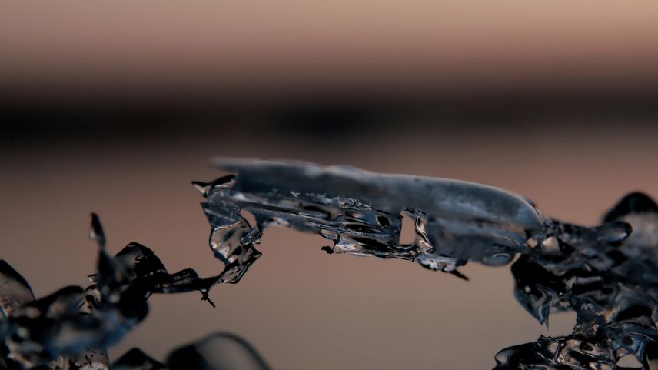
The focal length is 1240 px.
<question>Before I go further, how long is the translucent ice shard at pixel column 365, row 215? Answer in mm.</question>
<answer>58mm.</answer>
<question>How far away from the viewer does the translucent ice shard at pixel column 365, row 215 sit? Answer in mm.</question>
<answer>213mm.</answer>
